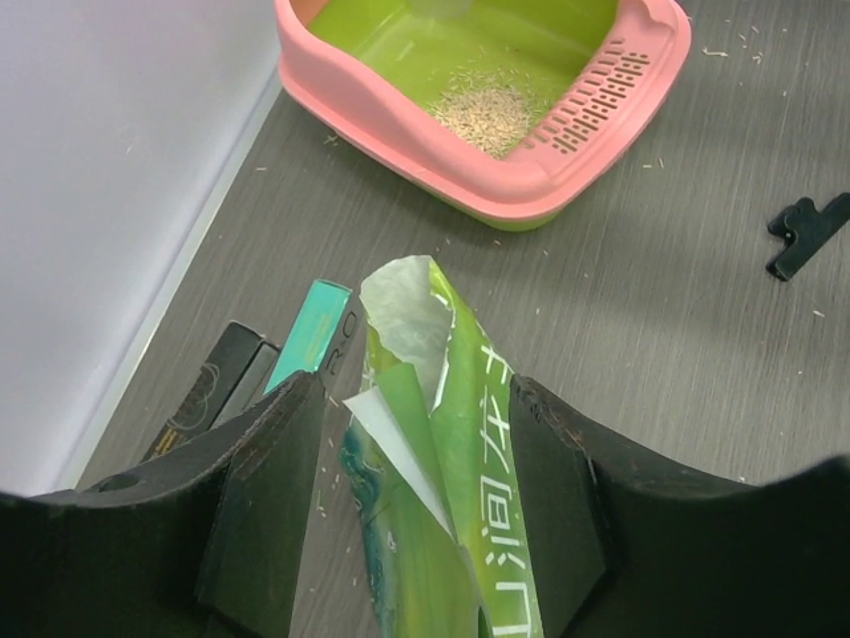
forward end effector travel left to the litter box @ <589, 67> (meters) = 0.39
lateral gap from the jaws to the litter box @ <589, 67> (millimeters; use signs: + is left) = -153
